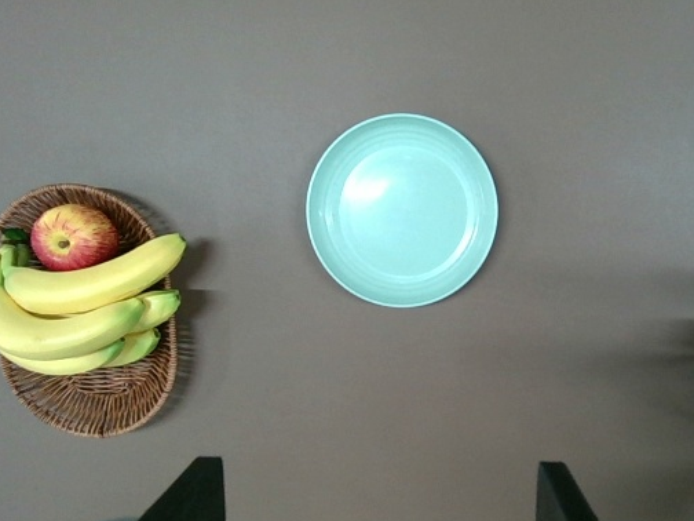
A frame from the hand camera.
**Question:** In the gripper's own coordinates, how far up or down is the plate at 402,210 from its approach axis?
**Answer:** up by 4.4 in

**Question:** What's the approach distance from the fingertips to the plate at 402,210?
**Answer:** 16.3 in

